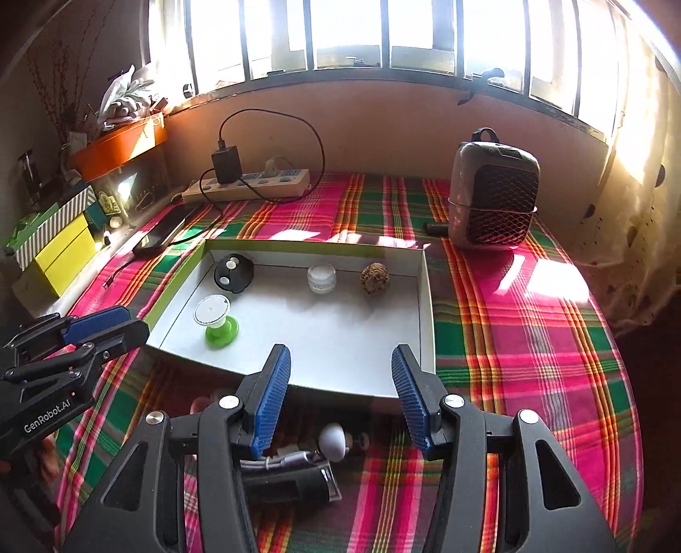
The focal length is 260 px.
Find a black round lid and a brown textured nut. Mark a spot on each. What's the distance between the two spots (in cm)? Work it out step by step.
Black round lid: at (233, 272), depth ≈ 25.1 cm
Brown textured nut: at (375, 279), depth ≈ 22.5 cm
Gap across the image ≈ 13.9 cm
Depth gap = 25.1 − 22.5 = 2.6 cm
Total distance = √(gap across the image² + depth gap²) = √(13.9² + 2.6²) = 14.1 cm
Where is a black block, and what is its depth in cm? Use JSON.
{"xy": [289, 485], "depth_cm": 11.4}
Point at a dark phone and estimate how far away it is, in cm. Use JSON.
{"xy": [166, 232], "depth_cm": 34.8}
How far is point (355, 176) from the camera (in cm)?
48.2
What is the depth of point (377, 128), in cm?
42.6
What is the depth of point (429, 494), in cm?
12.0
